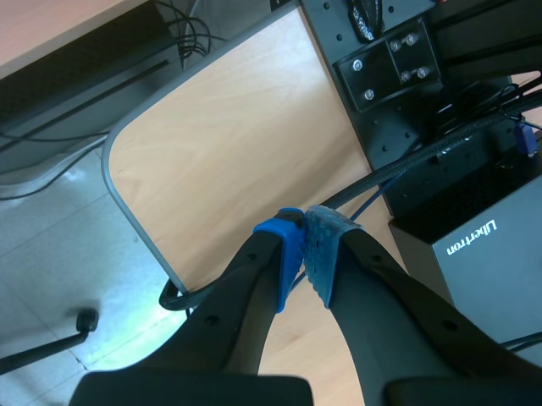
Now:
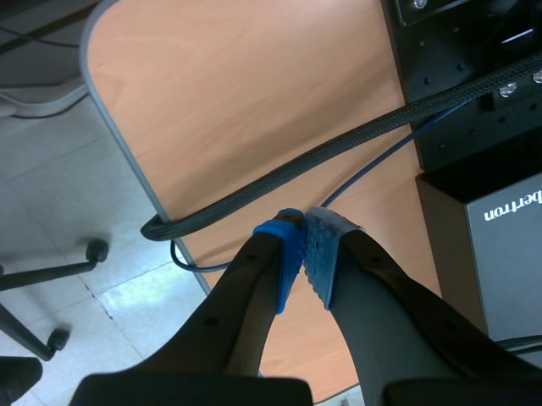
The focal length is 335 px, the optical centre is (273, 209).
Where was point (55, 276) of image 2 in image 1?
[46, 354]
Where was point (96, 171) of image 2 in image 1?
[81, 241]
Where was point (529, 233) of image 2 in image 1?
[484, 258]
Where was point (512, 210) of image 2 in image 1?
[467, 243]
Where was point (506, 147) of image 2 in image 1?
[454, 190]
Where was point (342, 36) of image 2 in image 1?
[313, 123]
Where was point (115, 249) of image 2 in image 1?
[105, 315]
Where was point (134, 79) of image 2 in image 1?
[149, 178]
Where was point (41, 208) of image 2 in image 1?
[25, 286]
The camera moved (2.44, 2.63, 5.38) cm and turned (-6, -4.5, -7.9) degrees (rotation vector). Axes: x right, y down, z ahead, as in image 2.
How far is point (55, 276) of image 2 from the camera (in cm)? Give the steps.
Same point in image 1: (46, 354)
Lens distortion: small
Without the rotation = (46, 354) rotated by (6, 4.5, 7.9) degrees = (75, 281)
Parallax in x = 75 - 55 = 20 px
Pixels from centre = 75 - 273 = -198 px
Depth = (focal length * move right - pixels from centre * move ahead) / parallax = (335 * 2.44 - (-198) * 5.38) / 20 = (817.4 - (-1065.24)) / 20 = 1882.64 / 20 = 94.1 cm
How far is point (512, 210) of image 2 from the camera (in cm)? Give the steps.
Same point in image 1: (467, 243)
Lens distortion: small
Without the rotation = (467, 243) rotated by (6, 4.5, 7.9) degrees = (497, 238)
Parallax in y = 238 - 210 = 28 px
Pixels from centre = 238 - 209 = 29 px
Depth = (focal length * move down - pixels from centre * move ahead) / parallax = (335 * 2.63 - 29 * 5.38) / 28 = (881.05 - 156.02) / 28 = 725.03 / 28 = 25.9 cm
